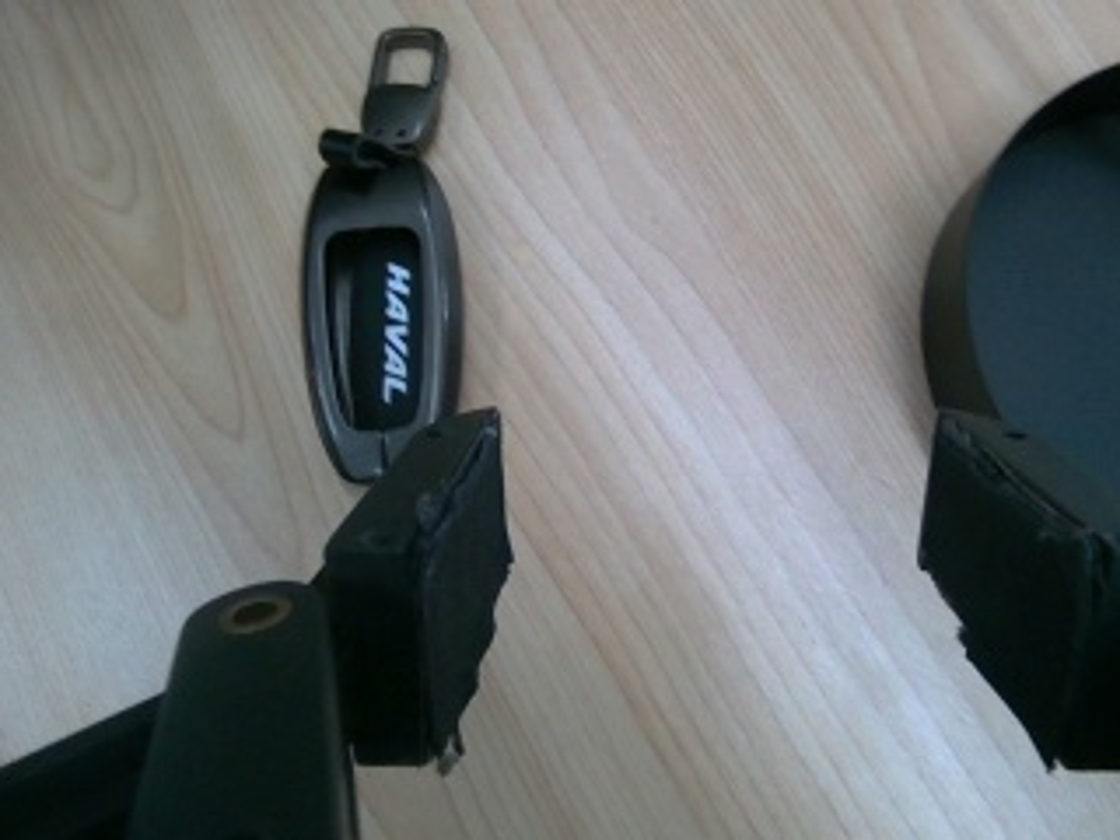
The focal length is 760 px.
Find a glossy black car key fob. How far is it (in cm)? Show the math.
Pixel: (379, 274)
Edge pixels: (306, 255), (456, 255)
Span in the image = 456 - 306 = 150 px
Real span: about 3.9 cm
Distance from the camera = focal length * real span / span in the image = 760 * 3.9 / 150 = 19.8 cm
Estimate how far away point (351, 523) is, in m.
0.071
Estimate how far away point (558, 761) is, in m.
0.189
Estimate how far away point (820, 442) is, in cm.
20.9
